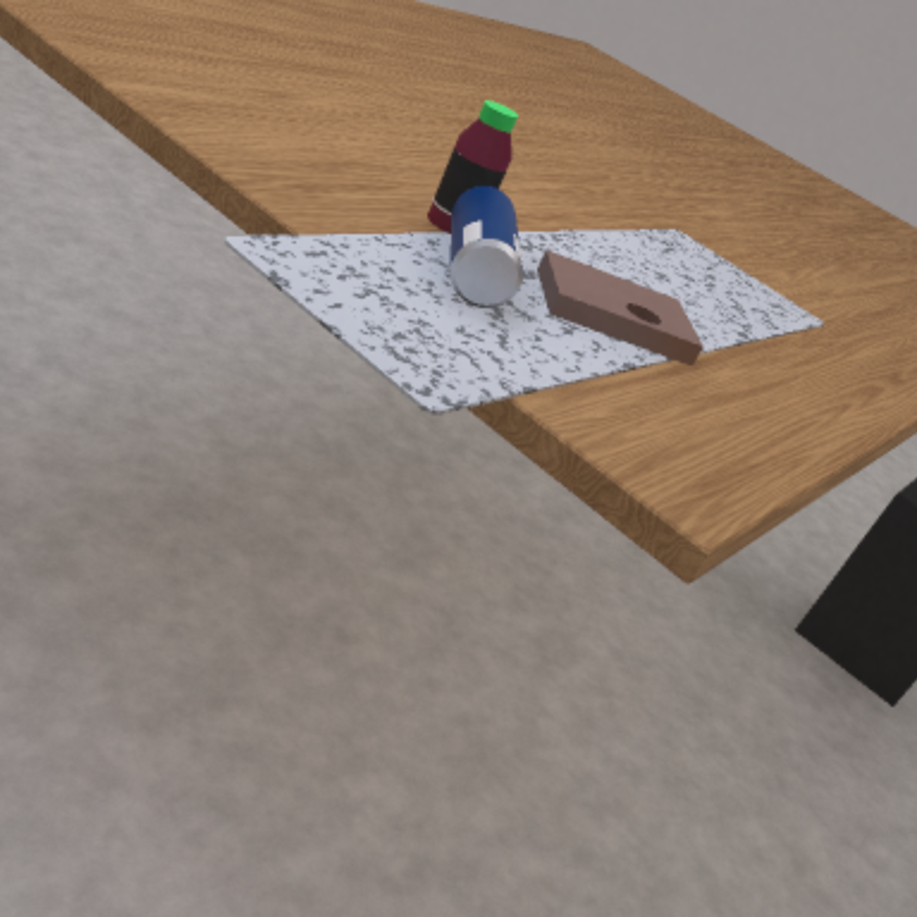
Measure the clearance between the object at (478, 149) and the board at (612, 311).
0.058m
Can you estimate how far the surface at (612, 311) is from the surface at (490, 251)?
0.128m
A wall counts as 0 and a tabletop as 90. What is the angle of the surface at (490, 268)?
0 degrees
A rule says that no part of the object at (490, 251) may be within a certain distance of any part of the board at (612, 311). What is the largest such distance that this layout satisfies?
0.035m
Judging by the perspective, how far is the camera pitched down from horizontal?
29 degrees
